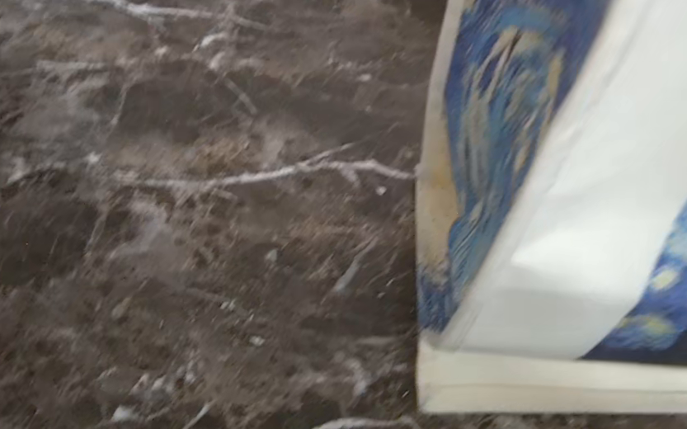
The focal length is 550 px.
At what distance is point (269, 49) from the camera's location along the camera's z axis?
450 millimetres

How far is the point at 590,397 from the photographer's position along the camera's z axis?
0.291m

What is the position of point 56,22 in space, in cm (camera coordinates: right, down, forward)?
(-22.2, -14.3, 45.8)

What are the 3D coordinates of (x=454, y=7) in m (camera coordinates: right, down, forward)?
(0.055, -0.096, 0.260)

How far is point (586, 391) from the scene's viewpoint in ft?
0.950

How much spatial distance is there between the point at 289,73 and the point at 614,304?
309 mm

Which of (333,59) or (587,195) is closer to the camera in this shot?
(587,195)

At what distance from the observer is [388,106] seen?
16.48 inches

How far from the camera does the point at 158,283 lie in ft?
1.109

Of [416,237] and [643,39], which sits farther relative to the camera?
[416,237]

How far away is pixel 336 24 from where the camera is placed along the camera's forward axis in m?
0.471

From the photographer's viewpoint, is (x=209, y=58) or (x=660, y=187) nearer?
(x=660, y=187)

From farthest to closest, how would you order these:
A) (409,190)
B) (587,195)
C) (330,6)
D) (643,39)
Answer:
(330,6)
(409,190)
(587,195)
(643,39)

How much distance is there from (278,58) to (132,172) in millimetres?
138

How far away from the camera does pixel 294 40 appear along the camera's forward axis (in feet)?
1.496

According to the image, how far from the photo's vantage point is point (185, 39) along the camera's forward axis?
453 mm

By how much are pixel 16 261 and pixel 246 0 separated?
0.260 metres

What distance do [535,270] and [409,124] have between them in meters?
0.241

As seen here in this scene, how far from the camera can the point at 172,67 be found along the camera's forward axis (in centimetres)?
43.6

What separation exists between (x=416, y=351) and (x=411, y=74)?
217 millimetres

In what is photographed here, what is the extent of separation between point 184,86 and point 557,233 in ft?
1.083

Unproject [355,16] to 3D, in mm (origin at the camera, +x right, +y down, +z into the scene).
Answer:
(12, -164, 477)

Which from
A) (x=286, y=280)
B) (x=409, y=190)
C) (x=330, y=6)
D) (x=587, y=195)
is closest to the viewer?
(x=587, y=195)
